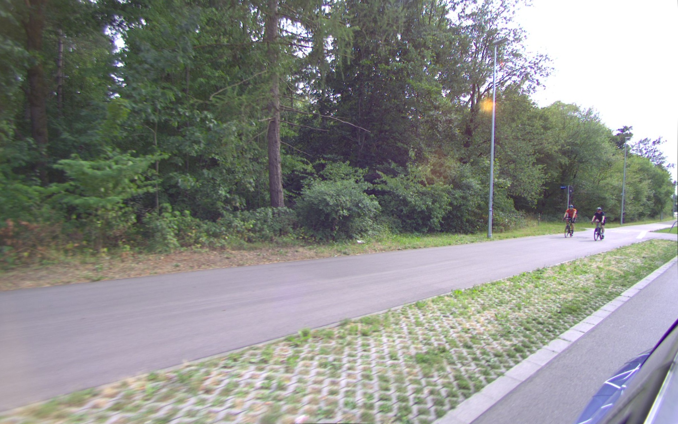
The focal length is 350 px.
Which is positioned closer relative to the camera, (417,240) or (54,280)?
(54,280)

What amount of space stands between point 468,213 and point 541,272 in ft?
28.7

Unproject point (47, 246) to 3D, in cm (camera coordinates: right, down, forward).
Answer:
(-607, 78, 743)

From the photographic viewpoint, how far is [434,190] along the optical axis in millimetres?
14990

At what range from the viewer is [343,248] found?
394 inches

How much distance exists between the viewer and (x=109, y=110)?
7585mm

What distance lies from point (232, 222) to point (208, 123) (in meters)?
2.71

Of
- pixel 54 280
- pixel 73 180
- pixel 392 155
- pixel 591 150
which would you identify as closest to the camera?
pixel 54 280

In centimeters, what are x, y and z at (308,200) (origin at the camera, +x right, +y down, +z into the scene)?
(-85, -22, 1153)

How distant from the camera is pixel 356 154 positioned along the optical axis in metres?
19.3

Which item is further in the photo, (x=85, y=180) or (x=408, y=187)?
(x=408, y=187)

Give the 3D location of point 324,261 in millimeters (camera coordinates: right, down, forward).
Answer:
(-245, 1233, 8369)

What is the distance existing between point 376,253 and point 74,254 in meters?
7.14

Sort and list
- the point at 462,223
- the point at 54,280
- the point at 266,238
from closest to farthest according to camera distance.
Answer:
the point at 54,280, the point at 266,238, the point at 462,223

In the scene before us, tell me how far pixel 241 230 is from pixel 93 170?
3772 mm

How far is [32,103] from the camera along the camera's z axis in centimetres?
1232

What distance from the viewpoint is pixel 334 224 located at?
36.2 ft

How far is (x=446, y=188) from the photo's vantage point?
16.0m

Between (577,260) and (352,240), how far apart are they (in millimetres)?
6428

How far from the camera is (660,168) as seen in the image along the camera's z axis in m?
57.9

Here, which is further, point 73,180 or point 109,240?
point 109,240

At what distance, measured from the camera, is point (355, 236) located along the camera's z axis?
12.0 meters

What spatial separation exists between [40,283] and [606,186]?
4375 cm
